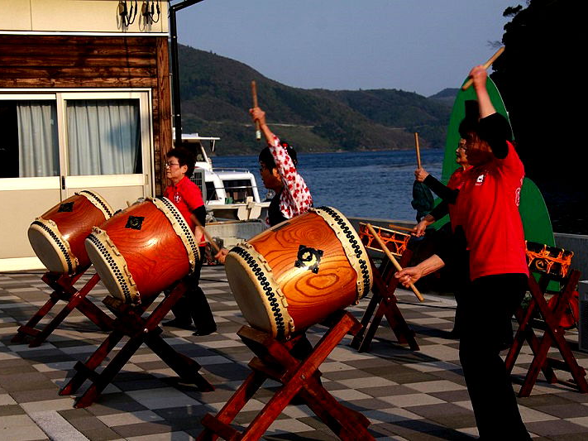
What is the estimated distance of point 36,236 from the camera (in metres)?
7.78

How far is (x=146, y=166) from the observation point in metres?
13.9

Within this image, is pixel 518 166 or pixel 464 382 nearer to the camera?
pixel 518 166

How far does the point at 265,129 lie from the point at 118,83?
850cm

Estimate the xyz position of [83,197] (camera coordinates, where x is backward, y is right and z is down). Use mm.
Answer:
(-7968, -1661, -183)

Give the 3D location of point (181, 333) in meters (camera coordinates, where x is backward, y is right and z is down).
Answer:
(-8.28, -0.92, 0.93)

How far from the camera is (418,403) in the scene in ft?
18.9

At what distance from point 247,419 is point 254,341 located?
1001 mm

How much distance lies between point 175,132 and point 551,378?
7.93 meters

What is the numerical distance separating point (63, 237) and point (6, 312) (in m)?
2.32

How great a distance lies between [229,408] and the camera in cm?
462

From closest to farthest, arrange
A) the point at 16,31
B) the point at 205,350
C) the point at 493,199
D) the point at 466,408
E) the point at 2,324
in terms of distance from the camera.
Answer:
the point at 493,199, the point at 466,408, the point at 205,350, the point at 2,324, the point at 16,31

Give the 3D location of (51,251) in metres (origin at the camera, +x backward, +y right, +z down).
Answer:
(-7.69, -1.85, 0.24)

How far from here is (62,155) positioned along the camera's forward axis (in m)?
13.6

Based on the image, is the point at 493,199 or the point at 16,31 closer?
the point at 493,199

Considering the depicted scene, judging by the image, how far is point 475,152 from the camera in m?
4.80

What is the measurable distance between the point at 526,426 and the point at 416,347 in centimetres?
215

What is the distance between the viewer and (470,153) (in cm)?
484

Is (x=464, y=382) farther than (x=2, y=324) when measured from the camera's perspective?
No

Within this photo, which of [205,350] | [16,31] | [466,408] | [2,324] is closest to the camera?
[466,408]

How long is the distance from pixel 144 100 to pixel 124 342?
6.48 metres

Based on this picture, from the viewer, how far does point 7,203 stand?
43.5ft

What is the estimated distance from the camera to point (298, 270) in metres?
4.55
